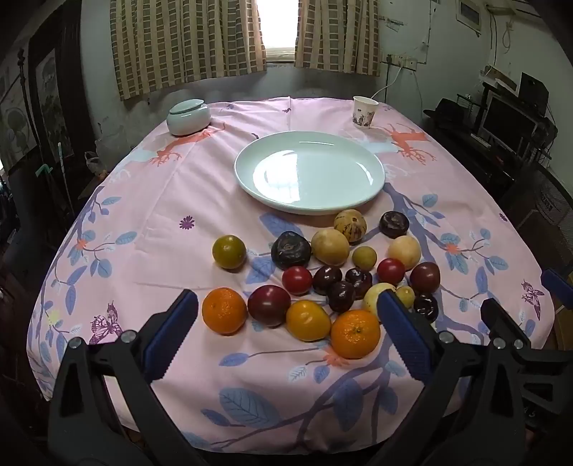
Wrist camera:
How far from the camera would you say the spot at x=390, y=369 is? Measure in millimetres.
Roughly 152 mm.
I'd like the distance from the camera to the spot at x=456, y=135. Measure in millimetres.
That's 872 mm.
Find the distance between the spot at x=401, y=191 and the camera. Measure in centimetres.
That's 34.7 cm.
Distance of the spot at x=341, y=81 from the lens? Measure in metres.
I'd estimate 1.053 m.
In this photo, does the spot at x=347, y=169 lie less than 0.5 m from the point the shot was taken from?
Yes.
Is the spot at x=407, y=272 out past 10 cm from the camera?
Yes.
